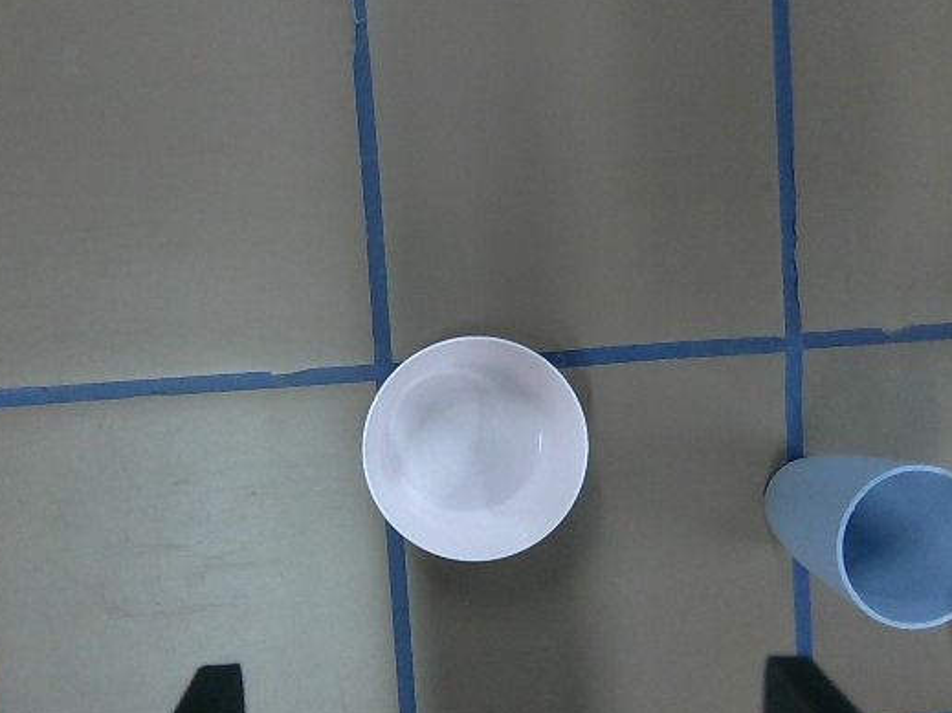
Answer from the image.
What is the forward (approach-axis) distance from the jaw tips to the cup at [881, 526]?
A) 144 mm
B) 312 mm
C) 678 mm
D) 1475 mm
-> B) 312 mm
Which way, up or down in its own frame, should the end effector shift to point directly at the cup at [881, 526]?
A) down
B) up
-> A) down
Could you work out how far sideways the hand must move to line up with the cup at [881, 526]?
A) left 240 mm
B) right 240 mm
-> B) right 240 mm
